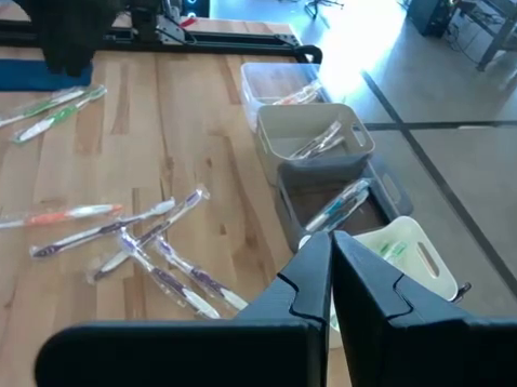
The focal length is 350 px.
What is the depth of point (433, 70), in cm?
298.9
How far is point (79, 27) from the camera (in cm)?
31.9
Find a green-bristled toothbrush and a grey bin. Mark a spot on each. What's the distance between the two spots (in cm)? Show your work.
Green-bristled toothbrush: pixel (28, 133), depth ≈ 57.3 cm
Grey bin: pixel (312, 179), depth ≈ 60.3 cm
Gap across the image ≈ 47.4 cm
Depth gap = 60.3 - 57.3 = 3.0 cm
Distance = √(gap across the image² + depth gap²) = √(47.4² + 3.0²) = 47.5 cm
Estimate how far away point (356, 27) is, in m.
3.266
